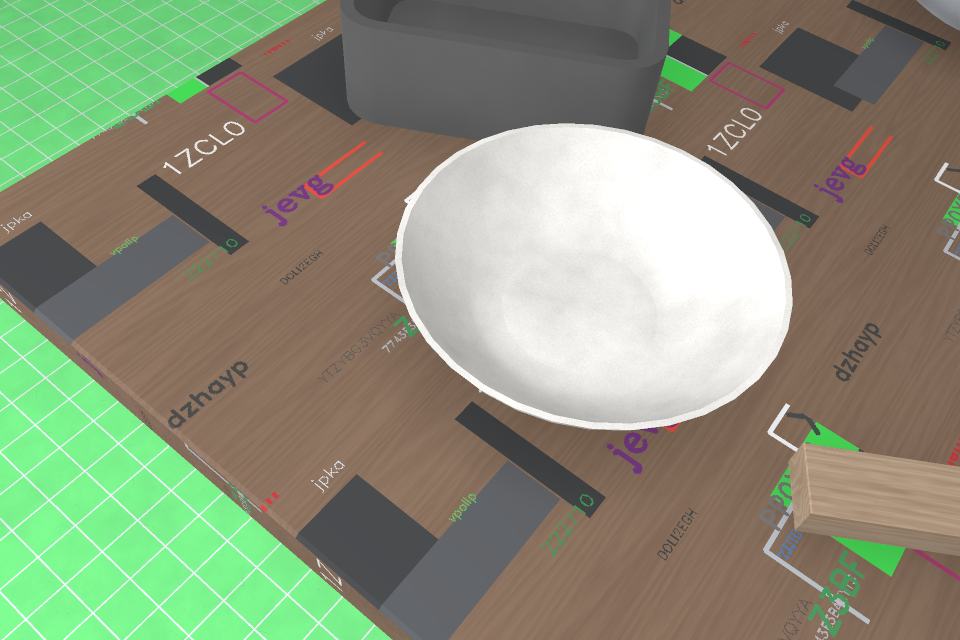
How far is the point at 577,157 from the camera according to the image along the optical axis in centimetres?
44.4

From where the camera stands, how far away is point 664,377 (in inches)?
15.43

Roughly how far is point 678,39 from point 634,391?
0.29 metres

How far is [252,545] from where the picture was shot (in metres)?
1.15

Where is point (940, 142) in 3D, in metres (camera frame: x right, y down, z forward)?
(0.286, -0.110, 0.520)

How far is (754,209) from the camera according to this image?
0.41 meters

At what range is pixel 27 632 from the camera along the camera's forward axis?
106.5cm

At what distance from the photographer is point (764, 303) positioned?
38.9 cm

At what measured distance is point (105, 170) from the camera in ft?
1.51

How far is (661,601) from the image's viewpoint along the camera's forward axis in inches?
13.29

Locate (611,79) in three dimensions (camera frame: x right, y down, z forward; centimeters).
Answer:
(7.0, -12.8, 44.5)

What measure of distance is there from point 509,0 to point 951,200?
0.30m

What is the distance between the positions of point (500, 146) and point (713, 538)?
0.711 ft

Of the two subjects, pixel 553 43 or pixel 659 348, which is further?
pixel 553 43

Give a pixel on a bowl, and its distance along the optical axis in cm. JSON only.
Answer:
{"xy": [593, 276], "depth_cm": 43.2}

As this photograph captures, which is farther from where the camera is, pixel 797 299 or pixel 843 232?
pixel 843 232

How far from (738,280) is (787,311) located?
0.132 feet

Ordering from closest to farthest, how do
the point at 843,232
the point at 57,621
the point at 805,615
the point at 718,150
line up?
the point at 805,615
the point at 843,232
the point at 718,150
the point at 57,621
